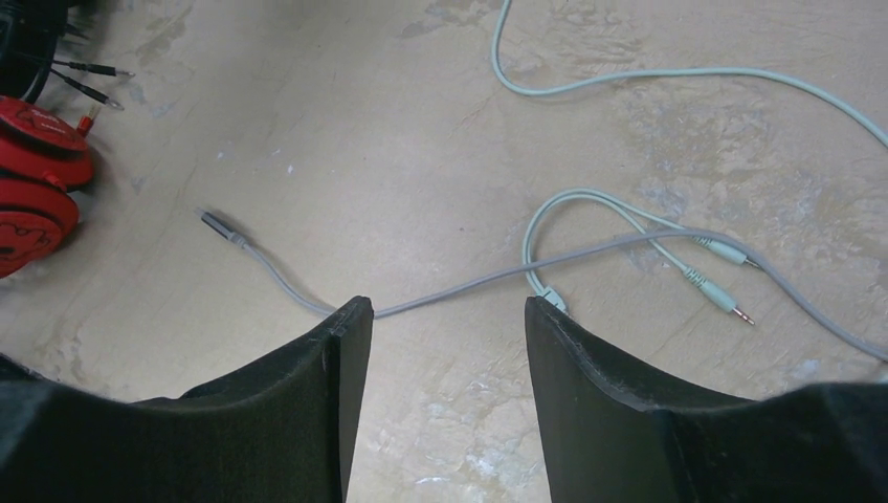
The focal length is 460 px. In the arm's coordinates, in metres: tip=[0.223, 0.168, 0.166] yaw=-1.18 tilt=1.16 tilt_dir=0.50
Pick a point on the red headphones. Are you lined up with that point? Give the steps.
Red headphones: pixel (44, 154)
Spot straight below the gripper: (509, 341)
Offset right in the image ≈ -0.357 m
Offset up in the image ≈ 0.147 m
Image right, in the arm's axes = (cos(yaw), sin(yaw)) = (cos(-1.18), sin(-1.18)) = (0.381, -0.925)
Image up, in the arm's axes = (-sin(yaw), cos(yaw)) = (0.925, 0.381)
Move = offset right * image right + offset up * image up = -0.357 * (0.381, -0.925) + 0.147 * (0.925, 0.381) = (0.000, 0.386) m
New position = tip + move = (0.223, 0.168) + (0.000, 0.386) = (0.223, 0.554) m
Distance to move = sqrt(0.000^2 + 0.386^2) = 0.386 m
Lined up (within 0.02 m)? 0.386 >= 0.02, so no
